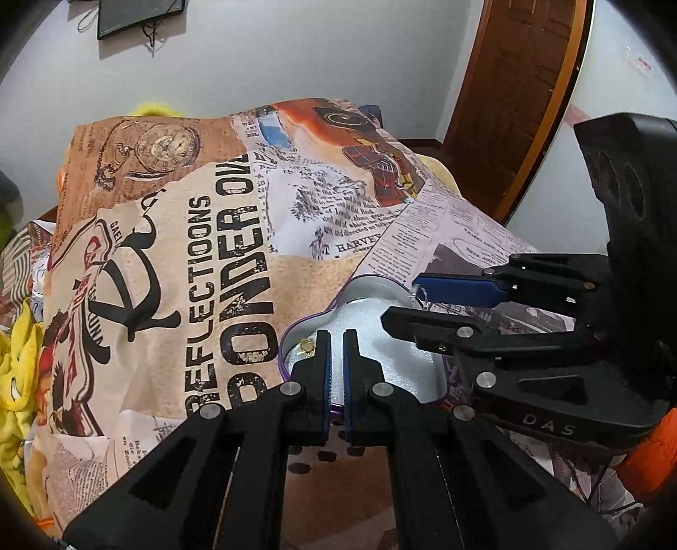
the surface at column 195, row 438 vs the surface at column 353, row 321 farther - the surface at column 353, row 321
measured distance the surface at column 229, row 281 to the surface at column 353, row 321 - 9.8 cm
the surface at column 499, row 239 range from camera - 27.8 cm
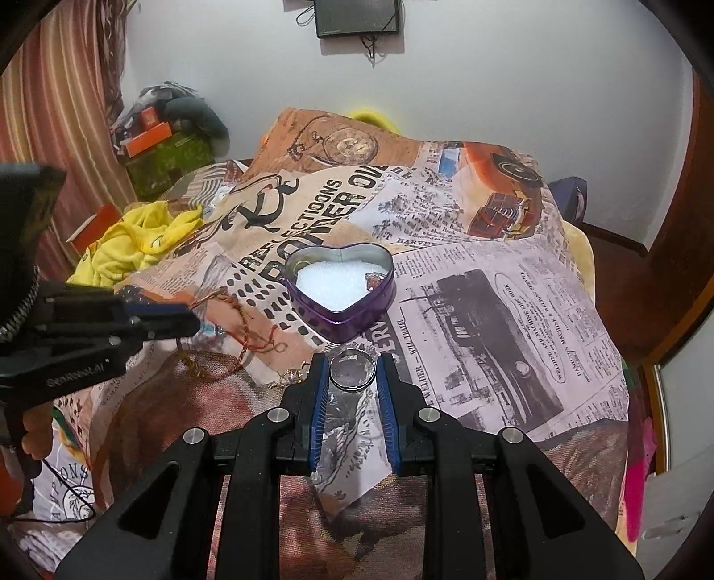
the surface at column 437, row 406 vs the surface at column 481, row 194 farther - the surface at column 481, row 194
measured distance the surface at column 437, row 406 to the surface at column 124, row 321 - 20.7 cm
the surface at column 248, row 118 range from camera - 131.7 cm
